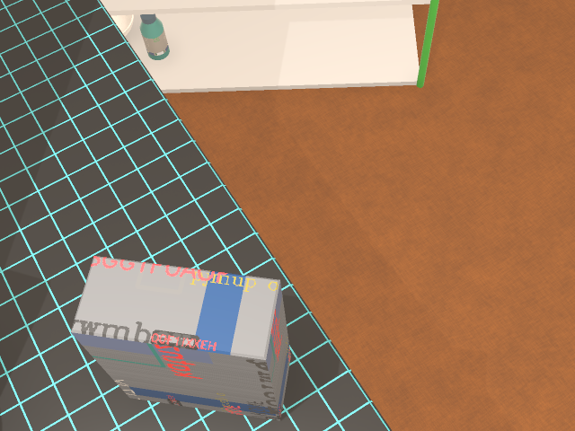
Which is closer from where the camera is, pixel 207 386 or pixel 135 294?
pixel 135 294

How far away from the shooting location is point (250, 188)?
141.4 cm

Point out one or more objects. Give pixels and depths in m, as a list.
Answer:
- box (187, 335): 0.257 m

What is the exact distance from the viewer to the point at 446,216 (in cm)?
136.5

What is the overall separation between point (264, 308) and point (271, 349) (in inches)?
0.65

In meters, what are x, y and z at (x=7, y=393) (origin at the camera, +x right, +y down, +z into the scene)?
(-0.130, 0.083, 0.344)

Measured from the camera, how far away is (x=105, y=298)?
0.871ft

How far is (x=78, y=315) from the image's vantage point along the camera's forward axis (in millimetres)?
263

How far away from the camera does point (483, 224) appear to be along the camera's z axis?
1.355 meters

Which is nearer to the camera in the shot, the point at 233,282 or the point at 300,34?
the point at 233,282

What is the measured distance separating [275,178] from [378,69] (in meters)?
0.327

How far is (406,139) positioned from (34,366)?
1.177 m

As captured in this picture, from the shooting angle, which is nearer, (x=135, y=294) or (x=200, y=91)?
(x=135, y=294)

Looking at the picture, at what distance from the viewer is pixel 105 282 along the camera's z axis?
26.9 centimetres

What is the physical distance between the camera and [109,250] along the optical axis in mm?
377

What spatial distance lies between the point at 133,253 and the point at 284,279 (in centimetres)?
7.9

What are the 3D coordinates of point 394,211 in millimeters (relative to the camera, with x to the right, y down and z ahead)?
(200, -8, 1376)

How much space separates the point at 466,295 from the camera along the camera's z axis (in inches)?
50.77
